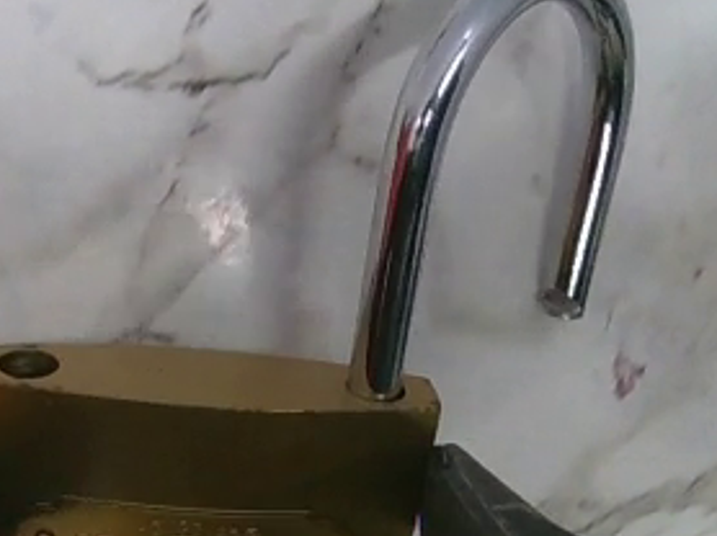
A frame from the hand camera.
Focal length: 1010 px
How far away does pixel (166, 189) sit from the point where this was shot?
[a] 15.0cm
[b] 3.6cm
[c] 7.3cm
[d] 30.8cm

a

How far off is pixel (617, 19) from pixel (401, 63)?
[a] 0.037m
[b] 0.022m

a

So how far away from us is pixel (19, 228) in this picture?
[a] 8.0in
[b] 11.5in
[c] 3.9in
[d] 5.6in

d

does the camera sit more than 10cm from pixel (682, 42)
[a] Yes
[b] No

a

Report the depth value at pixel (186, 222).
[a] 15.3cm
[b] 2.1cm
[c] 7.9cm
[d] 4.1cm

a

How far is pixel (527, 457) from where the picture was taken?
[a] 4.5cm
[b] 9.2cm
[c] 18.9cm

c

